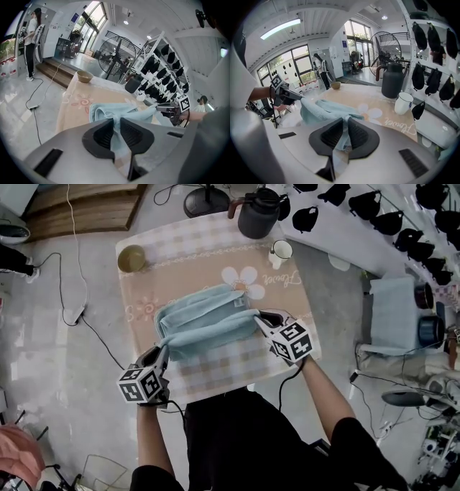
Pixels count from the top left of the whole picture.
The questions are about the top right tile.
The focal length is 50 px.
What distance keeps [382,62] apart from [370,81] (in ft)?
3.464

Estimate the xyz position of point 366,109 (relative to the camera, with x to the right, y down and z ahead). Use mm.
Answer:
(107, 99, 276)

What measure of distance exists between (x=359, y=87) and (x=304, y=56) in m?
3.547

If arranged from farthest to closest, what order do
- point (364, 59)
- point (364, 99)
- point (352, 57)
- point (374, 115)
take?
1. point (364, 59)
2. point (352, 57)
3. point (364, 99)
4. point (374, 115)

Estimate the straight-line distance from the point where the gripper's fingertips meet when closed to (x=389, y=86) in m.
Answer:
0.334

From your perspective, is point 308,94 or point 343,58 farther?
point 343,58

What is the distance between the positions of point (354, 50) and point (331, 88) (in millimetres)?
4325

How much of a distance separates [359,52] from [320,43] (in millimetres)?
2600

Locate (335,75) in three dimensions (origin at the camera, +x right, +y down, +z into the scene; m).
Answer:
(-0.593, -0.867, 2.863)

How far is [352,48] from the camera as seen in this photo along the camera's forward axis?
3359mm

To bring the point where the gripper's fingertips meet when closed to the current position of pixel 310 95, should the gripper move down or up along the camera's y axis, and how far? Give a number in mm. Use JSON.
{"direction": "down", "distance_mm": 164}

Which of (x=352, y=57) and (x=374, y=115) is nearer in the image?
(x=374, y=115)

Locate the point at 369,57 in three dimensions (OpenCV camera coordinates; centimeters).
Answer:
(220.1, -320.0, 440.7)

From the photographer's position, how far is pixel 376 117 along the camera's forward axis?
21.9cm

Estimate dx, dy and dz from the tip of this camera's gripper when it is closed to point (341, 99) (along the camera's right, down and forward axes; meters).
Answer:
(-0.032, 0.012, 0.277)

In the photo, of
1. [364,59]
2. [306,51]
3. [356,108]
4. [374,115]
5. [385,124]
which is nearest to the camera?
[385,124]

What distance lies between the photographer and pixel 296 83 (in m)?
2.435

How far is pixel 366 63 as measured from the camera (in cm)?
458.7

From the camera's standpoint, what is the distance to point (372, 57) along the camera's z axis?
4498 mm

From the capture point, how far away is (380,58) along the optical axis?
2.408 ft

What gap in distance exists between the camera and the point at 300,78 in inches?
98.88

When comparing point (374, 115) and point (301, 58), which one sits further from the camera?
point (301, 58)

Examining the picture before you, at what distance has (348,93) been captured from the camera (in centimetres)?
44.8

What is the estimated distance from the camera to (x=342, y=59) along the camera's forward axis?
309.3cm

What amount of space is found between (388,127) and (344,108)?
230 mm

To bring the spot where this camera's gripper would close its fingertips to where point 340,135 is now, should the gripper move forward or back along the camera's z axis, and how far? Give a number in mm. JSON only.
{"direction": "back", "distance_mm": 19}

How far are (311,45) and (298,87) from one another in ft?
7.862
